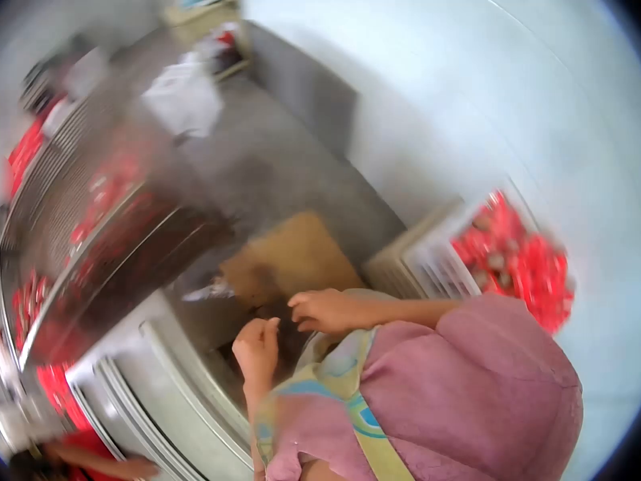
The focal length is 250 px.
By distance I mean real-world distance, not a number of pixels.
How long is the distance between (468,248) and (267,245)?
100.7 centimetres

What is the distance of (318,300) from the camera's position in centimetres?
40.8

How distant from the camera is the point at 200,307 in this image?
1206 mm

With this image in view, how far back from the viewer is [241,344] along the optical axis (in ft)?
1.147

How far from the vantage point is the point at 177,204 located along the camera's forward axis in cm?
57.4

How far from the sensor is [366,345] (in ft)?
0.916

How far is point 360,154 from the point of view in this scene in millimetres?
1291

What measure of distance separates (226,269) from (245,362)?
0.984 metres

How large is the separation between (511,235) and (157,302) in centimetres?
93.3

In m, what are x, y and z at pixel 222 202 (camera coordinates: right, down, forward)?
(-0.525, -0.205, 1.248)

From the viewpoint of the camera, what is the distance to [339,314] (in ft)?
1.266

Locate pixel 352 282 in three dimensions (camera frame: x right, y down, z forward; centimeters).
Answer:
(17.1, 22.1, 129.5)

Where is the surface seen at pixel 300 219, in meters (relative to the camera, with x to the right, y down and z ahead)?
(-0.109, -0.113, 1.330)

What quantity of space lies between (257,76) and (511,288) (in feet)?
5.859

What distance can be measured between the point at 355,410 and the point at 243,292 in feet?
3.838

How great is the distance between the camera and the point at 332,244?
1319 mm

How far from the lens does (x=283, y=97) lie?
1320 millimetres
